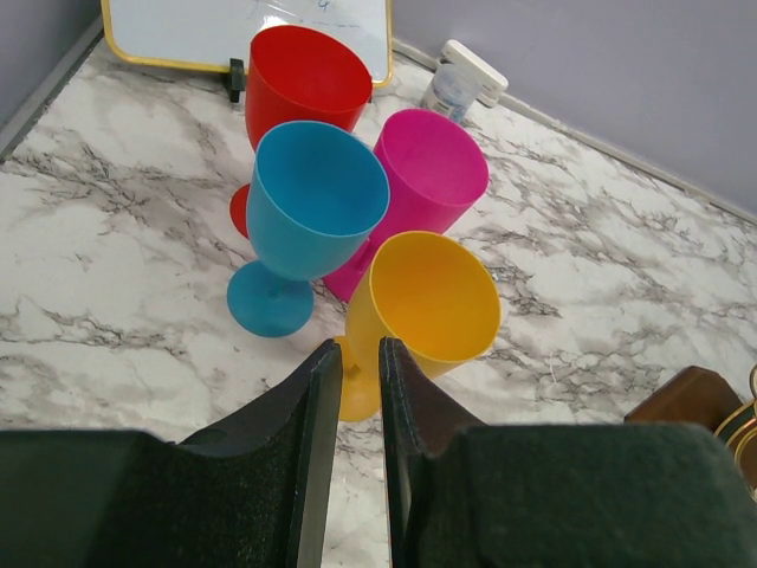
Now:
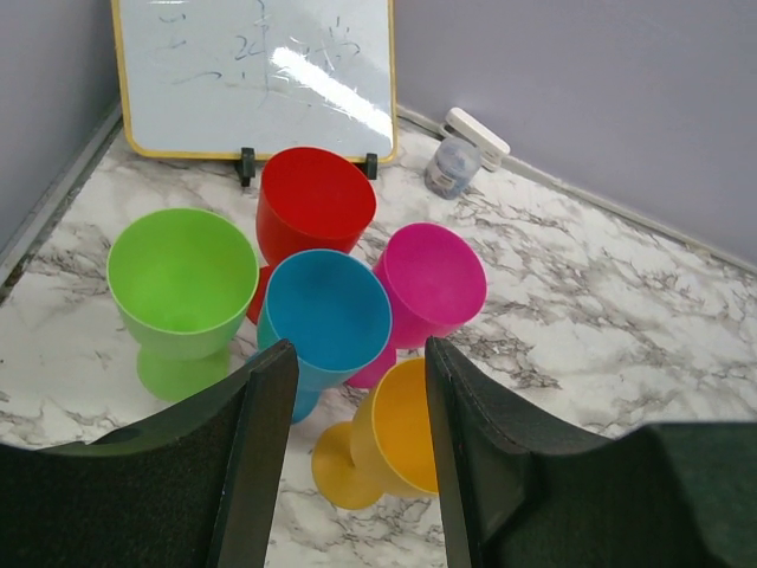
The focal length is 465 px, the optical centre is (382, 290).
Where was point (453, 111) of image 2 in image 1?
[450, 43]
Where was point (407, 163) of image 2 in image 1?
[403, 94]
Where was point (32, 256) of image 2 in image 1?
[6, 158]
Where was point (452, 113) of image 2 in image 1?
[449, 44]
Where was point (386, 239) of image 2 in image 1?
hidden
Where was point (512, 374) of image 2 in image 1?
[512, 300]
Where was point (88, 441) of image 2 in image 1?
[67, 341]
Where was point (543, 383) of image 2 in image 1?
[543, 311]
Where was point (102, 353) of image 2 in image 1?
[82, 255]
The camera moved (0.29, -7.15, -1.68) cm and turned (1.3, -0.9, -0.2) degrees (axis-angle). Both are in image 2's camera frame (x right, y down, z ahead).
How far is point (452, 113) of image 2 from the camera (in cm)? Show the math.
In image 1: (449, 44)
Lens distortion: small
With the camera's turn undone = (449, 44) rotated by (-1.3, 0.9, 0.2) degrees = (456, 57)
Parallax in y = 57 - 113 = -56 px
Pixels from centre = 57 - 290 = -233 px
Depth = (focal length * move down - pixels from centre * move ahead) / parallax = (465 * (-7.15) - (-233) * (-1.68)) / (-56) = (-3324.75 - 391.44) / (-56) = -3716.19 / (-56) = 66.4 cm
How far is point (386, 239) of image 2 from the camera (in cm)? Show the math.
In image 1: hidden, so can't triangulate
Estimated depth ~ 54.6 cm
